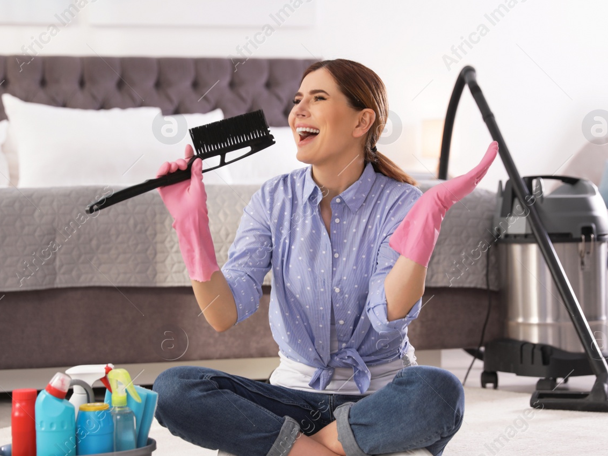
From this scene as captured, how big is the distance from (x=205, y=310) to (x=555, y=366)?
1.27 metres

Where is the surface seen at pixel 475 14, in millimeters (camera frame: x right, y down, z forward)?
(949, -1184, 4343)

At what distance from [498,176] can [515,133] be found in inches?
11.0

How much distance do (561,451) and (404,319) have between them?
54 centimetres

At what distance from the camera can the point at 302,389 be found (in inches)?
57.2

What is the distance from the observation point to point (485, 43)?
4.41m

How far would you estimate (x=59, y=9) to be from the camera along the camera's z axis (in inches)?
148

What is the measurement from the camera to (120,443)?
1176mm

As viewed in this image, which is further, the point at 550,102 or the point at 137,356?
the point at 550,102

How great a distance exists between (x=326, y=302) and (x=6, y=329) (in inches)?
42.5

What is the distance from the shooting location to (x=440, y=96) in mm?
4269

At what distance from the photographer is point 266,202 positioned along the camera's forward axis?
151cm

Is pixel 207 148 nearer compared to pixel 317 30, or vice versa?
pixel 207 148

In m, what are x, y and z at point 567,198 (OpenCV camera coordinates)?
(0.76, -0.08, 2.24)

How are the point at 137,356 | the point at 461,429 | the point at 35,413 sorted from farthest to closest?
the point at 137,356 → the point at 461,429 → the point at 35,413

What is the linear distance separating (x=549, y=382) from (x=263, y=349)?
0.82m

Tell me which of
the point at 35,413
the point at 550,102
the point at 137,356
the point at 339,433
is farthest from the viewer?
the point at 550,102

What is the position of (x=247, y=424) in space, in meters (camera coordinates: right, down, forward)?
(-0.10, 0.34, 1.34)

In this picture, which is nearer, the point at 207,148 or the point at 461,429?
the point at 207,148

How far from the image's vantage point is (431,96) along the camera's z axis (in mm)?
4259

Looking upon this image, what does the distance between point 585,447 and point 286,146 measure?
2.06 meters

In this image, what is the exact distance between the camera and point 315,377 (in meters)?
1.43

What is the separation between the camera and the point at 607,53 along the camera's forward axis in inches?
181
